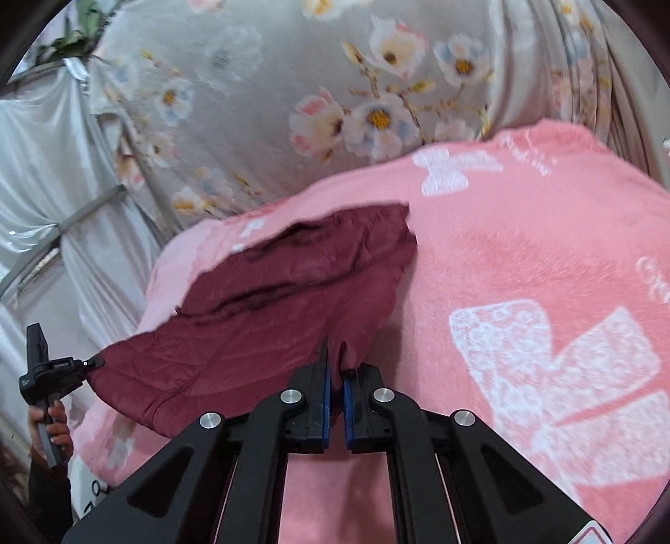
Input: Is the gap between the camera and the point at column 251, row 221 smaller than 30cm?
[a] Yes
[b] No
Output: b
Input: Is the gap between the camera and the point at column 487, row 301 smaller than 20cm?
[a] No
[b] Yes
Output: a
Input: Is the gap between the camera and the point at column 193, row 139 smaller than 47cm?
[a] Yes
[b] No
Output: b
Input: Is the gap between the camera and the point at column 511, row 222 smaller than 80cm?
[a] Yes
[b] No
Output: a
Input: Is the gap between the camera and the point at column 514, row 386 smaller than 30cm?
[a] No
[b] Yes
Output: b
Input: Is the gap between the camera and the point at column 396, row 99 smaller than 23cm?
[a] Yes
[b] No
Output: b
